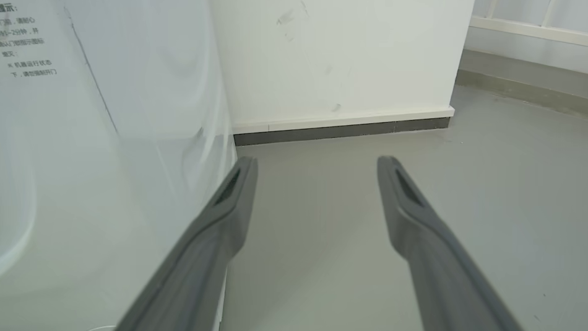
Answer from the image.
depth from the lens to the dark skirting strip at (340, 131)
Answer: Roughly 964 mm
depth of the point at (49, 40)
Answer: Roughly 199 mm
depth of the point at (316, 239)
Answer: Roughly 675 mm
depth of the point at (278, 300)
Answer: Roughly 575 mm
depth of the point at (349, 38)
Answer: Roughly 802 mm
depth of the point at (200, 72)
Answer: Roughly 533 mm
